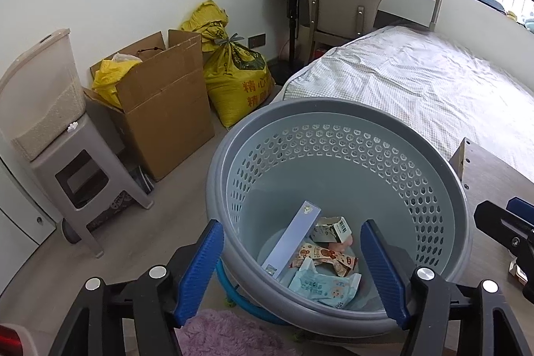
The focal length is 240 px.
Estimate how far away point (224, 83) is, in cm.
113.3
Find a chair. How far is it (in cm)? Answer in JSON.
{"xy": [341, 0], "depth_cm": 99.8}
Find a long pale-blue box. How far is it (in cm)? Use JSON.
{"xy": [292, 238], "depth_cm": 36.5}
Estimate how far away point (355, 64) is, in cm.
63.6
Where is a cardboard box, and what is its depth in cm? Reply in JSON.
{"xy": [161, 101], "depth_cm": 77.8}
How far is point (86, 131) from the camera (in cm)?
53.4
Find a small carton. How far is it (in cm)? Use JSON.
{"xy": [336, 228], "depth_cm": 37.0}
